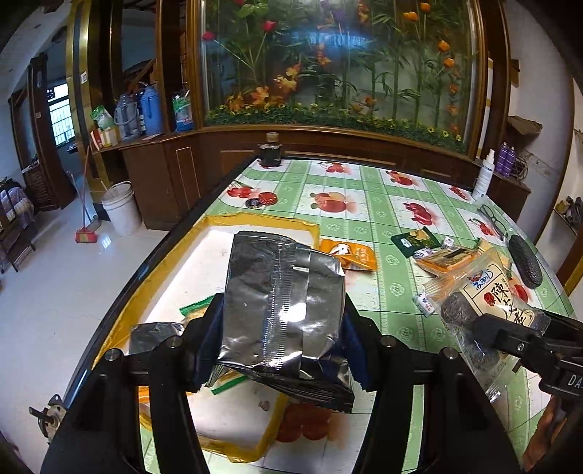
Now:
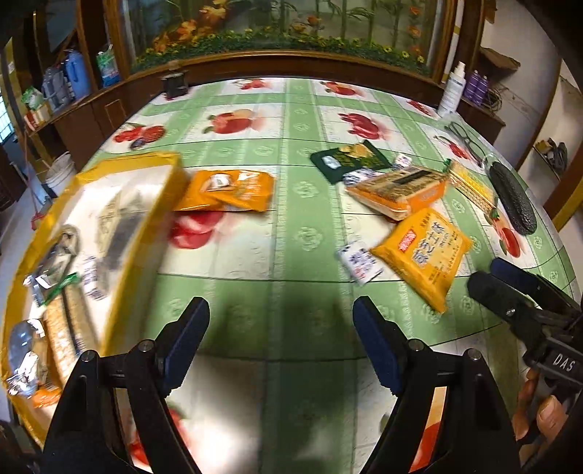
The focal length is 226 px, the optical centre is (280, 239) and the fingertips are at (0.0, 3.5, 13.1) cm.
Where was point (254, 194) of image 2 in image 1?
[366, 260]
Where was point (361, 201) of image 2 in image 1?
[424, 269]
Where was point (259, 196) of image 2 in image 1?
[370, 261]
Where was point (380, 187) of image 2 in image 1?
[437, 260]
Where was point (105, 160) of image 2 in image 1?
[245, 213]
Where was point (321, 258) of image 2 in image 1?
[405, 300]
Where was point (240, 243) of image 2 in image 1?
[359, 289]
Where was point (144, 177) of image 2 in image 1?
[290, 235]
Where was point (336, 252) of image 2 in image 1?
[413, 297]
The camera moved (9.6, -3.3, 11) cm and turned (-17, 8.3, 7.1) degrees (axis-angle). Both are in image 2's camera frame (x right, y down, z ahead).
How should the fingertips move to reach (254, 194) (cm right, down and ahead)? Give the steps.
Match in image 1: (366, 260)
Lens distortion: too large to triangulate
Depth ≈ 19.1 cm
Right of the camera = (x - centre x) · depth / focal length = (254 - 280) · 19.1 / 226 = -2.2 cm
Down from the camera = (y - centre y) · depth / focal length = (194 - 239) · 19.1 / 226 = -3.8 cm
From the fingertips = (right, down, depth) - fingertips = (-2.2, -3.8, 19.1) - (0.0, 3.5, 13.1) = (-2.2, -7.3, 6.0) cm
Between the fingers? no
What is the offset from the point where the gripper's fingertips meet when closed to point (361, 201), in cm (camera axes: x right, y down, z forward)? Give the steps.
Match in image 1: (424, 269)
Lens distortion: too large to triangulate
Depth ≈ 20.3 cm
Right of the camera ≈ 7.7 cm
Down from the camera ≈ -3.6 cm
From the fingertips = (right, down, depth) - fingertips = (7.7, -3.6, 20.3) - (0.0, 3.5, 13.1) = (7.7, -7.1, 7.2) cm
Between the fingers? no
